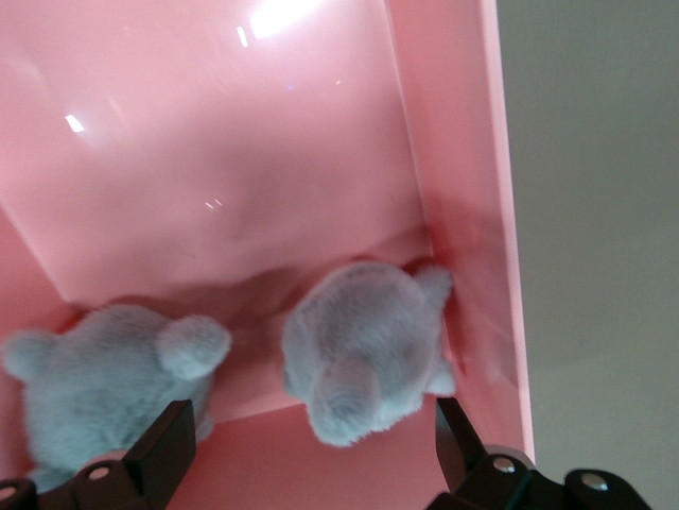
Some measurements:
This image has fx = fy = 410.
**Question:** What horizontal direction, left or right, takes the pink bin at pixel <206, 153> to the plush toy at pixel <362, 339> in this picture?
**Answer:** right

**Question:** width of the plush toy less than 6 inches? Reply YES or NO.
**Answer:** YES.

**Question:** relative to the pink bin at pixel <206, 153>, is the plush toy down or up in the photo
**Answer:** down

